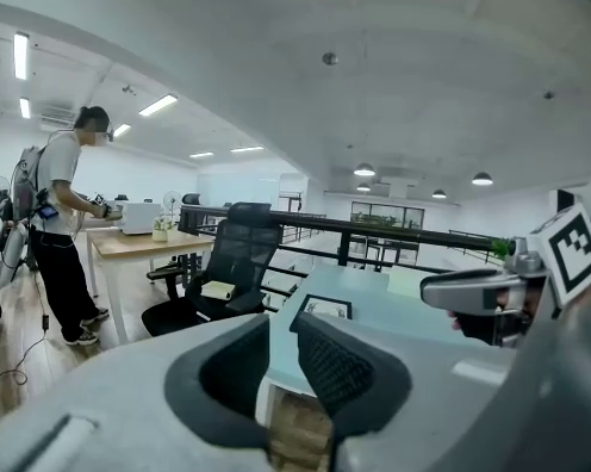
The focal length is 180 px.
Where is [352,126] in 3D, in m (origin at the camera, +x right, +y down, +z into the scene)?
(1.461, -2.751, 4.015)

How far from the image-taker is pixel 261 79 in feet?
6.427

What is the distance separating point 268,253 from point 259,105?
2296 millimetres

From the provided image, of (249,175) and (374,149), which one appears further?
(249,175)

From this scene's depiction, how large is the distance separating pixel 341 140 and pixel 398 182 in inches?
119.87

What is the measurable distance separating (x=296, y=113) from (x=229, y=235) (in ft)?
10.114

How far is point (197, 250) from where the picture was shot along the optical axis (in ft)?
3.967

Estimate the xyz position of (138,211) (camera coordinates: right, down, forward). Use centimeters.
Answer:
(-117.2, -17.4, 106.6)

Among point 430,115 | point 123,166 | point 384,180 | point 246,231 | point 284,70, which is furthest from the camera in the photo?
point 384,180

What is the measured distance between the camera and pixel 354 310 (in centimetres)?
53.9

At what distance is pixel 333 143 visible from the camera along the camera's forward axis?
190.14 inches

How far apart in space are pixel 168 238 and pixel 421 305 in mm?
1568

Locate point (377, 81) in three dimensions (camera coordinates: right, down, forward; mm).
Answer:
(1538, -2809, 2503)

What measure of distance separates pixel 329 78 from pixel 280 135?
143.9 centimetres

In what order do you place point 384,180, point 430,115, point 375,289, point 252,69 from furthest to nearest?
point 384,180
point 430,115
point 252,69
point 375,289

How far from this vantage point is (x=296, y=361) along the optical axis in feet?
1.037

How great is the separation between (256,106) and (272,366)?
9.363 ft

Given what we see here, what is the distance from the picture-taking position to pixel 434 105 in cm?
267.6

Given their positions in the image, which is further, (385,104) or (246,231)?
(385,104)

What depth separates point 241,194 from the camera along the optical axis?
5.462 meters

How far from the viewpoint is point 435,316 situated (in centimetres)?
49.1

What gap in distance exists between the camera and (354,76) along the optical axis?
98.15 inches

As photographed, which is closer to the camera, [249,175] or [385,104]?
[385,104]
